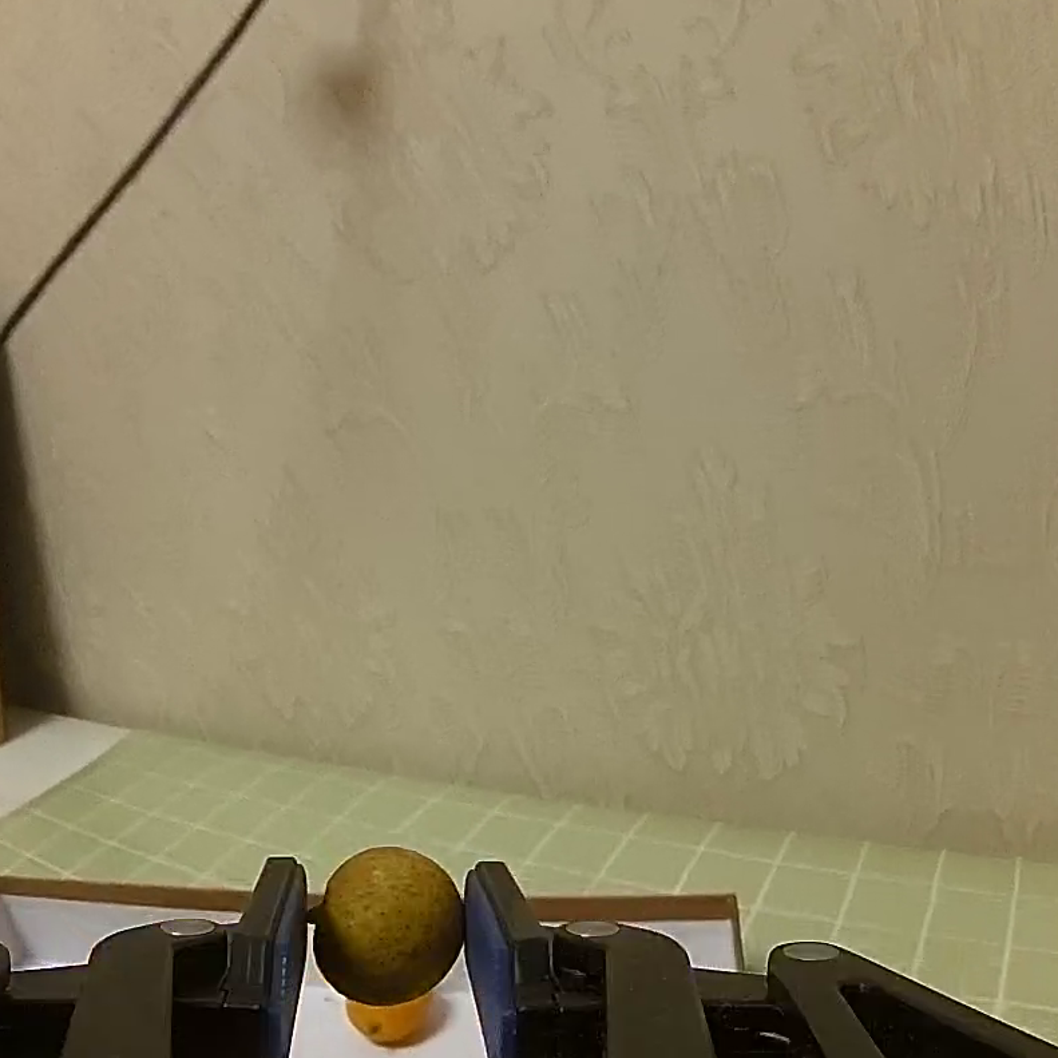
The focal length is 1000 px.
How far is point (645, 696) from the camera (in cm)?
50.3
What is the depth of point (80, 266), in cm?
63.8
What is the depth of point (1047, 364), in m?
0.339
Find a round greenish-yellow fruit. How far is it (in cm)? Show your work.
Location: (389, 922)
Endpoints: (387, 847), (387, 1005)
Apparent span = 1005 - 847 = 158 px
Actual span ≈ 2.1 cm
Distance = focal length · actual span / apparent span = 1000 · 2.1 / 158 = 13.3 cm
